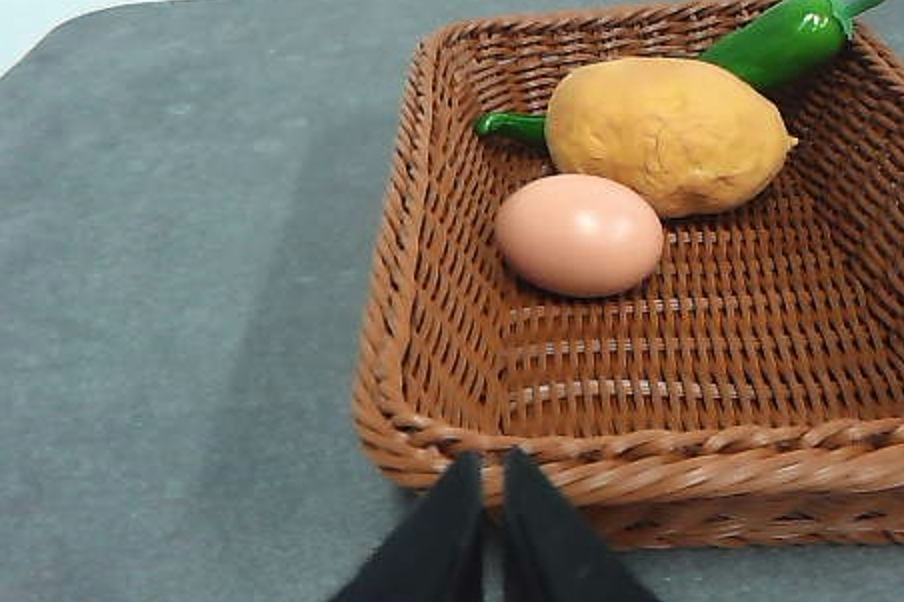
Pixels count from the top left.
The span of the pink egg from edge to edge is 2 inches.
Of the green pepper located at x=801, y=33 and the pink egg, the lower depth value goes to the pink egg.
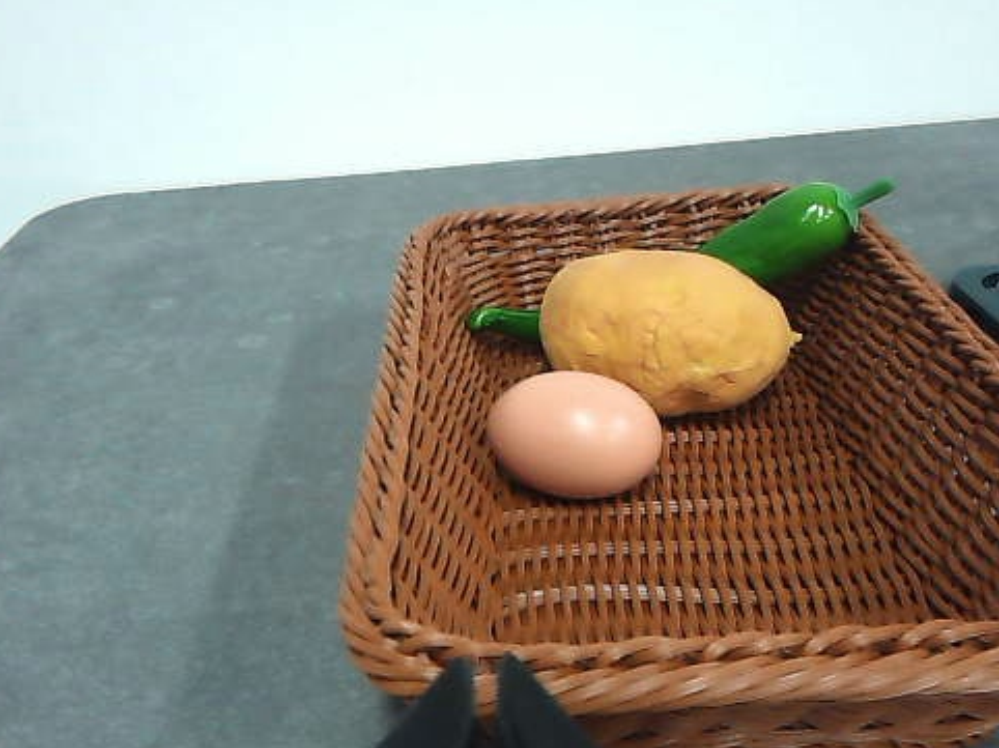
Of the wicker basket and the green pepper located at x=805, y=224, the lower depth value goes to the wicker basket.
